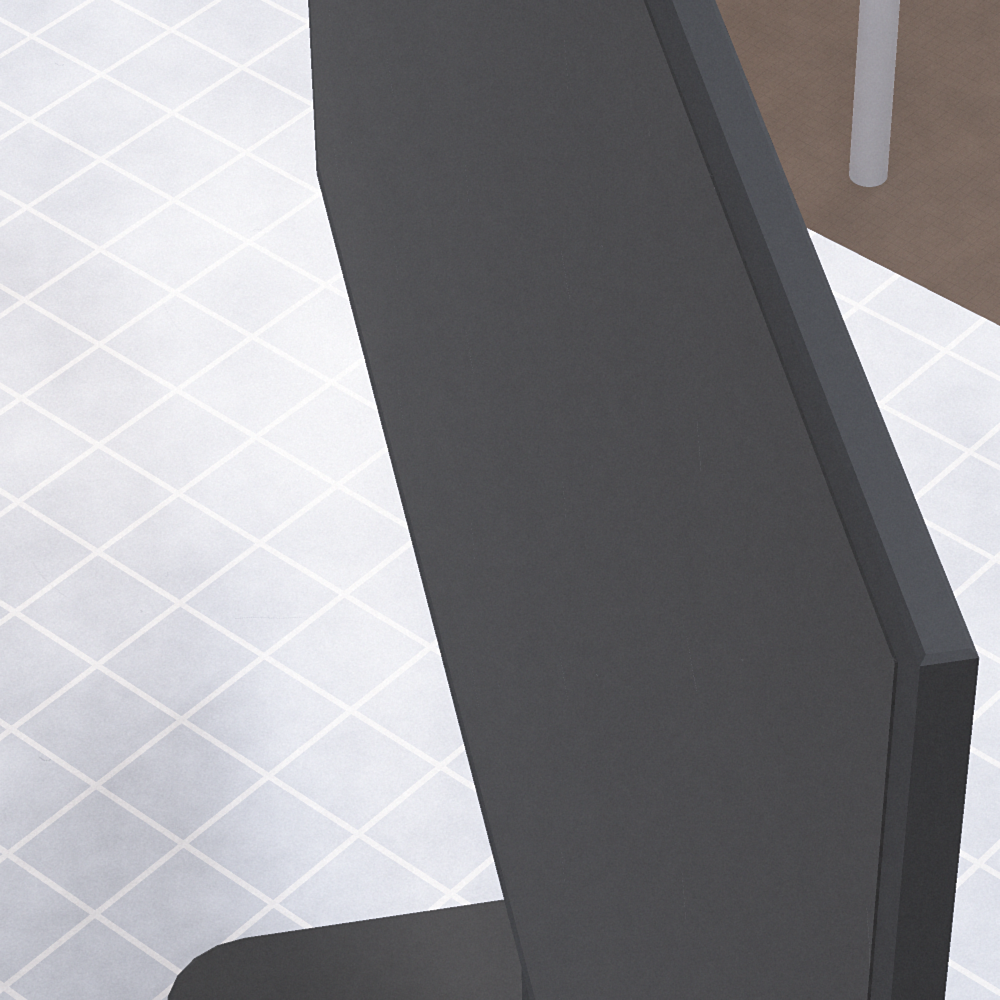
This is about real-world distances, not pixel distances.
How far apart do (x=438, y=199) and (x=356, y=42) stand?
134mm

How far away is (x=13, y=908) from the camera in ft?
3.806

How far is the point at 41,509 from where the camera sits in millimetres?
1288

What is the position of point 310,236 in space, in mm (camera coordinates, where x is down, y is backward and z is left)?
(-92, -1392, 66)

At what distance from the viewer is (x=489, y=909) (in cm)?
114.5

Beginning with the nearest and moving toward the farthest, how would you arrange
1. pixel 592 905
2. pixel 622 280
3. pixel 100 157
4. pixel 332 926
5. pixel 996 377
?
pixel 622 280 → pixel 592 905 → pixel 332 926 → pixel 996 377 → pixel 100 157

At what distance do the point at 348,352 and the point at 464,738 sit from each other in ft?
1.130

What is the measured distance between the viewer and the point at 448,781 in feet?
3.926

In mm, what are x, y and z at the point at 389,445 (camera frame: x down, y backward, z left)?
(-15, -1104, 31)

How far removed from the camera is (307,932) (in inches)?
44.84

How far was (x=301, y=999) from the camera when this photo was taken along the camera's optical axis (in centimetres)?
112.0

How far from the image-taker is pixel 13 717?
3.996ft

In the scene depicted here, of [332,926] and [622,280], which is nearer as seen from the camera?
[622,280]

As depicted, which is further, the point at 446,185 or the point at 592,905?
the point at 446,185

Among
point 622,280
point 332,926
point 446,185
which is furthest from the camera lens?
point 332,926

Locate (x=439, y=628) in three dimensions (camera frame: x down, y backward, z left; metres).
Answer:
(0.034, -1.040, 0.016)

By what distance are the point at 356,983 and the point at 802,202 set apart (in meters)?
1.821

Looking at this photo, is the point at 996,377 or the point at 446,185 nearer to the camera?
the point at 446,185

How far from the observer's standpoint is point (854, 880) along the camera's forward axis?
57.3 cm

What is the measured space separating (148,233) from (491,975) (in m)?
0.372

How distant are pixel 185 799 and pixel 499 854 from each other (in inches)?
9.20

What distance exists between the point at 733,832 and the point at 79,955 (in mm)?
515

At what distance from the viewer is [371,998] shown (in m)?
1.120
